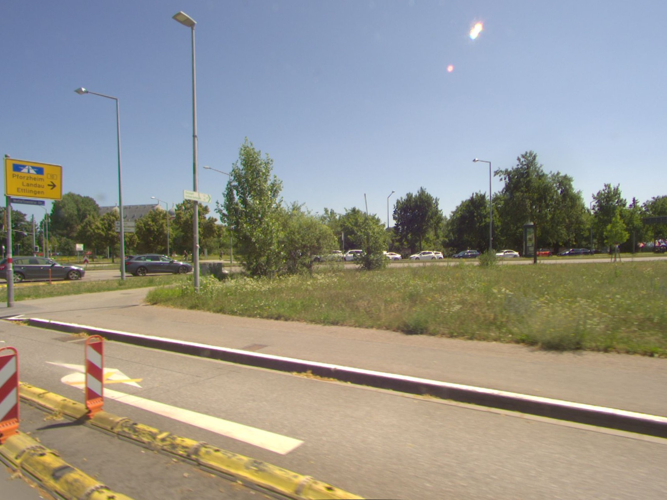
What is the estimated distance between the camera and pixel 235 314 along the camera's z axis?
31.0ft

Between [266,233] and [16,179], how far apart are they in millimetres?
8832

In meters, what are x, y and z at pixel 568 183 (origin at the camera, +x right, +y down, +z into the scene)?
(21.79, -5.97, 36.91)

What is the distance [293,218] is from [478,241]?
59.2 metres

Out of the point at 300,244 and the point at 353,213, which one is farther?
the point at 353,213

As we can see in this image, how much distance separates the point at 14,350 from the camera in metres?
7.07

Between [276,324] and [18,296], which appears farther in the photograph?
[18,296]

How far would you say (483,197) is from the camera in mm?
65426

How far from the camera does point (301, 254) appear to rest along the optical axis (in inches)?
860

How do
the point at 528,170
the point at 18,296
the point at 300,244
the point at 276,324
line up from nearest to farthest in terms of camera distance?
the point at 276,324
the point at 18,296
the point at 300,244
the point at 528,170

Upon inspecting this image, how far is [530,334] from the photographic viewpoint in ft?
19.7

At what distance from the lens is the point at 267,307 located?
9208mm

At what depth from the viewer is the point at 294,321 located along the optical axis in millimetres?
8410

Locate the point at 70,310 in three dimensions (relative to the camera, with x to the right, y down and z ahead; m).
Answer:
(-7.15, 1.58, 11.51)

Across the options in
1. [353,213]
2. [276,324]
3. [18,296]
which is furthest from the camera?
[353,213]

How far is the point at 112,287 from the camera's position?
743 inches

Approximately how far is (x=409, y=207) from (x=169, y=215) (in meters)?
41.7

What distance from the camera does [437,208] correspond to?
64640 millimetres

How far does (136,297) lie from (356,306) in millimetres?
8735

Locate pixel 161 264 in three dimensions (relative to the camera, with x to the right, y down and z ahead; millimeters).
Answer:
(-11830, 969, 28952)

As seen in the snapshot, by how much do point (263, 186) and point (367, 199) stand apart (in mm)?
10022

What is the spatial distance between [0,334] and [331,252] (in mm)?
13950

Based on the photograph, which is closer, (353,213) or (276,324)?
(276,324)
